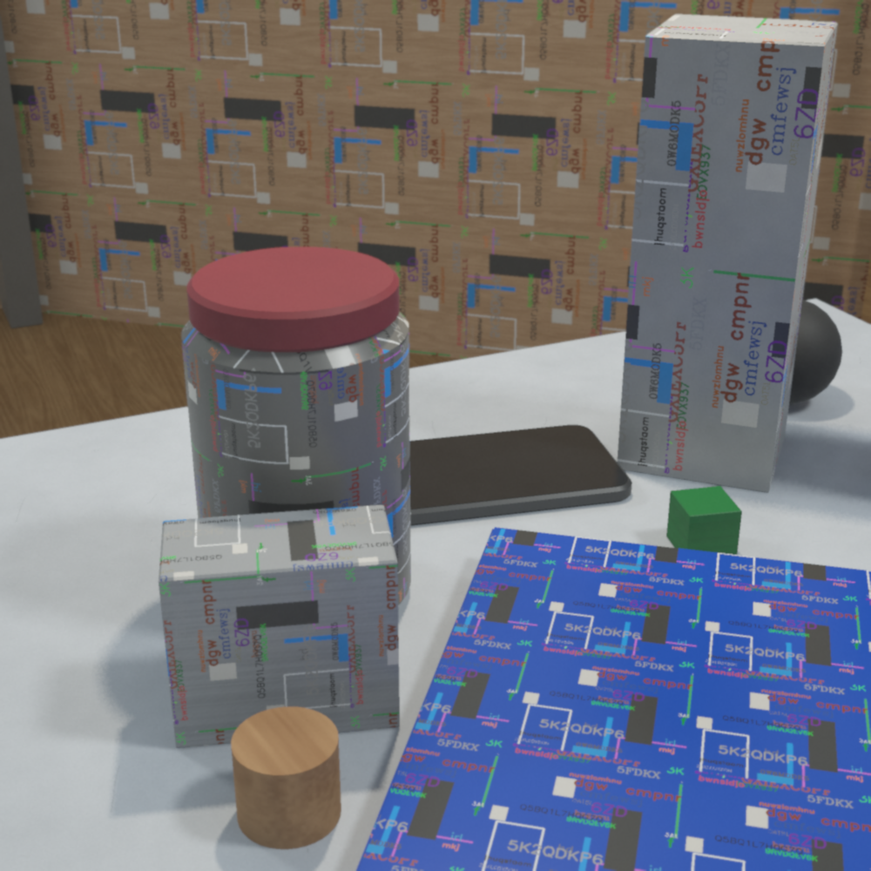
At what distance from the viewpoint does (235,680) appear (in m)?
0.438

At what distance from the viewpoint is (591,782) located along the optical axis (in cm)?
40.6

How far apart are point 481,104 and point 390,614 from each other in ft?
8.662

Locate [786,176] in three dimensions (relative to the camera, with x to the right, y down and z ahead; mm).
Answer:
(148, -109, 551)

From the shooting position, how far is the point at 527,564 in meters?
0.523

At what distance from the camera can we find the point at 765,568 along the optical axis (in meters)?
0.521

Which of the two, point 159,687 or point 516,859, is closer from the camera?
point 516,859

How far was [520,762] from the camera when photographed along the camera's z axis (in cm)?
41.5

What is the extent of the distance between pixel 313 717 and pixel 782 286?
289 mm

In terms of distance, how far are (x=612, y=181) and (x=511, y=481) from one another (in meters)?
2.431

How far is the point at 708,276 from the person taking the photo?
1.904 feet

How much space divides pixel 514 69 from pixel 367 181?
445 millimetres

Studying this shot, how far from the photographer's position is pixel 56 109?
10.679ft

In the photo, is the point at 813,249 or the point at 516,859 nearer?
the point at 516,859

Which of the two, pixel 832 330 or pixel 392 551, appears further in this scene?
pixel 832 330

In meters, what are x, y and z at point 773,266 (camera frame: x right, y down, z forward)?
(0.146, -0.073, 0.569)

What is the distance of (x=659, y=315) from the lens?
0.596 meters
